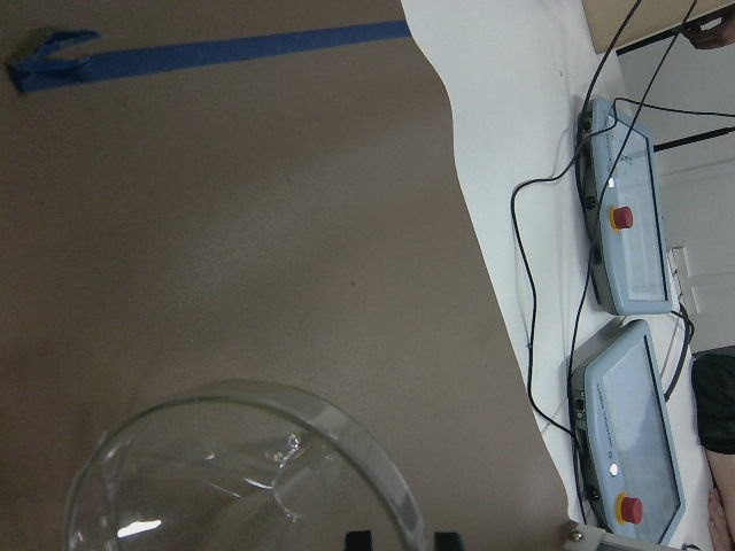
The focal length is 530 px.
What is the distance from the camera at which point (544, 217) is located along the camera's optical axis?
628 mm

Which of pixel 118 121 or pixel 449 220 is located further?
pixel 449 220

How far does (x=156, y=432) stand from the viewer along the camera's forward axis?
0.197 metres

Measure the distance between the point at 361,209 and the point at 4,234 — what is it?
15.8 cm

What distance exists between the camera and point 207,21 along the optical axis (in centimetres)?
22.7

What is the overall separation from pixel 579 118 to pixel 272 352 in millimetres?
631

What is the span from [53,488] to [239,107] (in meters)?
0.162

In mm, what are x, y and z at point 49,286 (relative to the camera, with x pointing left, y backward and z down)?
(105, -176, 3)

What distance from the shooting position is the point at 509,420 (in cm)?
35.0

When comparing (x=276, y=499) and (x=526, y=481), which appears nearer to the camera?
(x=276, y=499)

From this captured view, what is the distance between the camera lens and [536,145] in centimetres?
63.7

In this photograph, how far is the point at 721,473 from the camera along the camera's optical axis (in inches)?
36.57

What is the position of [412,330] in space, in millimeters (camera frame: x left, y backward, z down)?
(-25, -296, 28)

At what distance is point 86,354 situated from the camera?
0.596 ft

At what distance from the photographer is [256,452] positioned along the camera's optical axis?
0.730ft

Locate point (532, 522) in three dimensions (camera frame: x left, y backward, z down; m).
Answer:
(-0.109, -0.356, 0.163)

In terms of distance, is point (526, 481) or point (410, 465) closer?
point (410, 465)

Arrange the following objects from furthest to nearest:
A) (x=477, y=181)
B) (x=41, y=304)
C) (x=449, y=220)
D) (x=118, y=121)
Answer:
(x=477, y=181) → (x=449, y=220) → (x=118, y=121) → (x=41, y=304)

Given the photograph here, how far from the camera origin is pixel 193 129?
0.715 feet

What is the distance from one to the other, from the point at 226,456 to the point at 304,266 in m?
0.089

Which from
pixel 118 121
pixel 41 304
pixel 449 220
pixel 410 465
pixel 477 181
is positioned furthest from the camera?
pixel 477 181

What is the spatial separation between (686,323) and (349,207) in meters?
0.865

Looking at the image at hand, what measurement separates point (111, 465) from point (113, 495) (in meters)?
0.010
